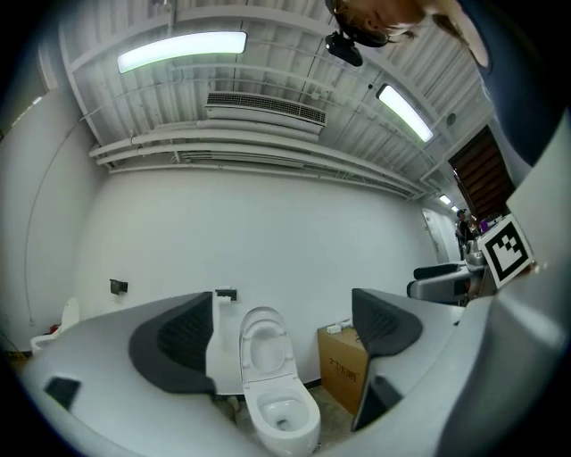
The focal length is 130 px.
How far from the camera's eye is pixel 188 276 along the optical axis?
3.287 ft

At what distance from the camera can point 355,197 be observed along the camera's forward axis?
2.01m

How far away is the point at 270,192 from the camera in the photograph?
5.226 ft

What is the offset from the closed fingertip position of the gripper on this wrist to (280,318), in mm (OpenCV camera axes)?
(-45, 628, 798)

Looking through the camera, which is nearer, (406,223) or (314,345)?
(314,345)

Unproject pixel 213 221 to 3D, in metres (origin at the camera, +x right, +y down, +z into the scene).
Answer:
(-0.725, -0.068, 1.264)

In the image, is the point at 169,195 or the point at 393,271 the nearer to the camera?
the point at 169,195

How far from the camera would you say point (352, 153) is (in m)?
1.82

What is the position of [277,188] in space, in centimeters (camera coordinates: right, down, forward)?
(-10.6, -49.9, 164.2)

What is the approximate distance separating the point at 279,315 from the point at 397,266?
1.95 m

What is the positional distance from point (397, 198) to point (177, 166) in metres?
4.06

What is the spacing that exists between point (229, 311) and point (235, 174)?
59.34 inches

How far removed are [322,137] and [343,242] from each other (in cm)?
141.8

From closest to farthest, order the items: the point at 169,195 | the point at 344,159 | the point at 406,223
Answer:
the point at 169,195 → the point at 344,159 → the point at 406,223

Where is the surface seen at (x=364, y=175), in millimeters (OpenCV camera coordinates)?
(1218, -821, 1822)

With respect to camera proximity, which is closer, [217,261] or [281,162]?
[217,261]

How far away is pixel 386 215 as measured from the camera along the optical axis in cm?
210.0

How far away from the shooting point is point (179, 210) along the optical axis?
1.20 meters

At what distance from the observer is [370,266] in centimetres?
155.3

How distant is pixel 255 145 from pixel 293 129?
17.61 inches

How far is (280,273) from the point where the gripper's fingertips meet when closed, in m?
1.19

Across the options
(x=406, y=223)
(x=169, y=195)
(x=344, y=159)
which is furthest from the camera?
(x=406, y=223)

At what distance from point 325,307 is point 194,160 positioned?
2260 millimetres

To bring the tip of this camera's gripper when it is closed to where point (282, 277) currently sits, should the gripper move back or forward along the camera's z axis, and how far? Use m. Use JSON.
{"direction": "forward", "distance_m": 1.118}

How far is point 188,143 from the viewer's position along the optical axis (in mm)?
1133

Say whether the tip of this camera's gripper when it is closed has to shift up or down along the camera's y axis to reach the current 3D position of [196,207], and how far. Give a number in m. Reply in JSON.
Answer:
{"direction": "up", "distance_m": 0.277}

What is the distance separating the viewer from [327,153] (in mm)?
1447
